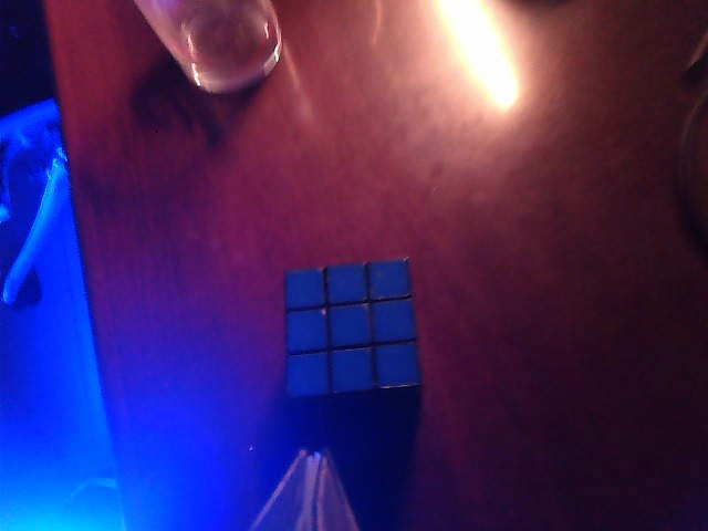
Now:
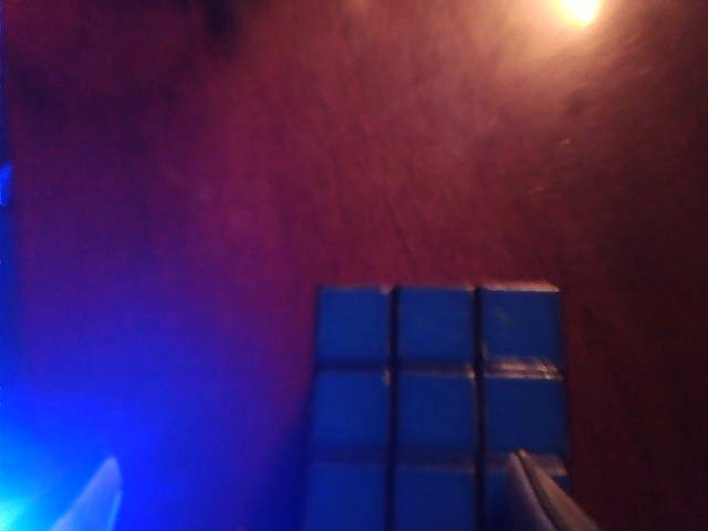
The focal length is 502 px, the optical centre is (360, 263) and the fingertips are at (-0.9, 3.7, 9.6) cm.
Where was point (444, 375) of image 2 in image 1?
[352, 306]
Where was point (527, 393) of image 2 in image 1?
[393, 308]
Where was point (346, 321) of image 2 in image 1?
[301, 287]
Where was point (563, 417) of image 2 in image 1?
[411, 318]
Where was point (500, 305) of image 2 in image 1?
[378, 269]
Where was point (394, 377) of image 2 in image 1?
[327, 310]
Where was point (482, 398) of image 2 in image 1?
[372, 314]
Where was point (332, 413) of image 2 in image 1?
[297, 332]
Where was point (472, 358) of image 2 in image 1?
[366, 296]
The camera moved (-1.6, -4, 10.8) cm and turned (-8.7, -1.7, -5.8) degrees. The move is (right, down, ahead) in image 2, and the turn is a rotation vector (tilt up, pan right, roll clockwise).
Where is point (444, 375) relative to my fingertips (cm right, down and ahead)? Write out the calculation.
Same point in image 1: (352, 306)
Lens distortion: small
With the camera's turn undone = (352, 306) rotated by (8.7, 1.7, 5.8) degrees = (366, 229)
Disparity in y = 229 - 375 = -146 px
Pixels from centre = 229 - 263 = -34 px
Depth = (focal length · move down - pixels from centre · move ahead) / disparity = (502 · (-4) - (-34) · 10.8) / (-146) = (-2008 - (-367.2)) / (-146) = -1640.8 / (-146) = 11.2 cm
Right of the camera = (x - centre x) · depth / focal length = (444 - 360) · 11.2 / 502 = 1.9 cm
Down from the camera = (y - centre y) · depth / focal length = (375 - 263) · 11.2 / 502 = 2.5 cm
From the fingertips = (right, down, depth) - fingertips = (1.9, 2.5, 11.2) - (-0.9, 3.7, 9.6) = (2.8, -1.2, 1.6) cm
Would closing now pinch that exact spot? no
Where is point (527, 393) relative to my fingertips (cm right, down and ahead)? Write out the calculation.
Same point in image 1: (393, 308)
Lens distortion: small
With the camera's turn undone = (393, 308) rotated by (8.7, 1.7, 5.8) degrees = (407, 236)
Disparity in y = 236 - 393 = -157 px
Pixels from centre = 236 - 263 = -27 px
Depth = (focal length · move down - pixels from centre · move ahead) / disparity = (502 · (-4) - (-27) · 10.8) / (-157) = (-2008 - (-291.6)) / (-157) = -1716.4 / (-157) = 10.9 cm
Right of the camera = (x - centre x) · depth / focal length = (527 - 360) · 10.9 / 502 = 3.6 cm
Down from the camera = (y - centre y) · depth / focal length = (393 - 263) · 10.9 / 502 = 2.8 cm
From the fingertips = (right, down, depth) - fingertips = (3.6, 2.8, 10.9) - (-0.9, 3.7, 9.6) = (4.5, -0.9, 1.3) cm
Would closing now pinch that exact spot? no
